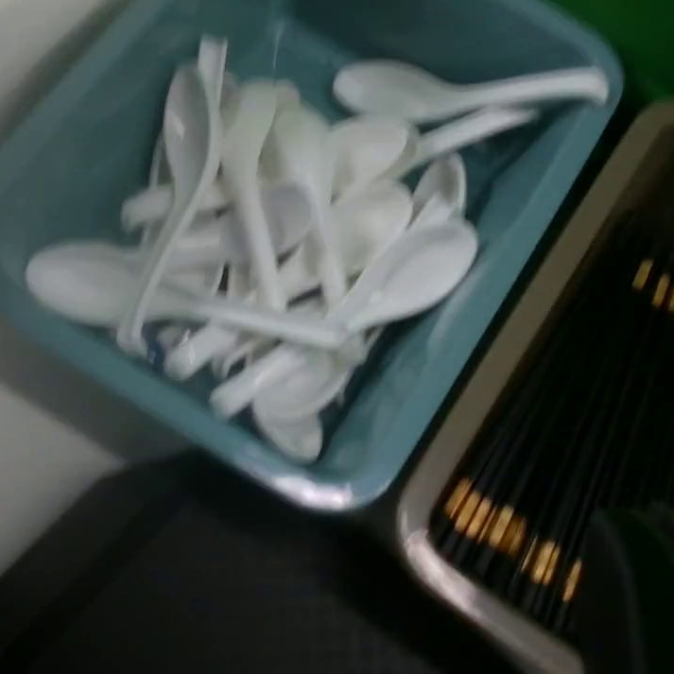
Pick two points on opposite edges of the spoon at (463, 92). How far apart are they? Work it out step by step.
Real size ≈ 15.3 cm
Edges: (334, 88), (606, 98)
Size in pixels = √((606 - 334)² + (98 - 88)²) = 272 px
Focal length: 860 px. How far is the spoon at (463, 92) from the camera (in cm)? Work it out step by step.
Depth = focal length · real size / size in pixels = 860 · 15.3 / 272 = 48.4 cm
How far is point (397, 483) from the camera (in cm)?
39.8
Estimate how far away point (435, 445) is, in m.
0.38
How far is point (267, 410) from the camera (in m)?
0.42
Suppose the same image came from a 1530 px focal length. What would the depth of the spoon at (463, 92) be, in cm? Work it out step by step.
Depth = focal length · real size / size in pixels = 1530 · 15.3 / 272 = 86.1 cm
